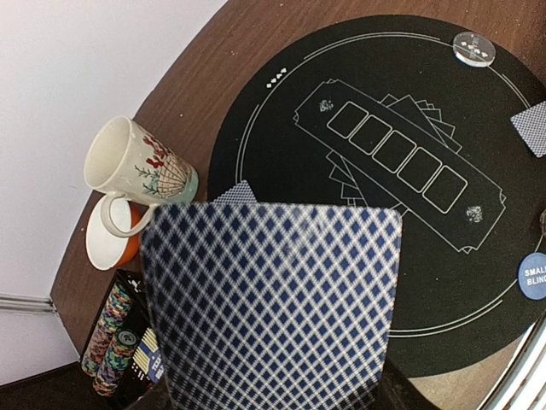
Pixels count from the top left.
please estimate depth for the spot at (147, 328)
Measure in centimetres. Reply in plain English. The camera is 35.4 centimetres from the spot at (147, 328).
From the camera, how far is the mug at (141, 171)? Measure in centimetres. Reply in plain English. It's roughly 28.9 centimetres from the lens.
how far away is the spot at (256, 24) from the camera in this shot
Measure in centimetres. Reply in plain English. The spot at (256, 24) sits about 44.7 centimetres away.
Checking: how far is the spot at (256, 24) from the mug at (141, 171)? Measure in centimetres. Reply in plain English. My estimate is 35.6 centimetres.
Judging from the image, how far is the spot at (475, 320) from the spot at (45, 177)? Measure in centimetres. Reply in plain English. 69.1 centimetres
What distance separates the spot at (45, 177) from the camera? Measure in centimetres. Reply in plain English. Looks like 41.7 centimetres.
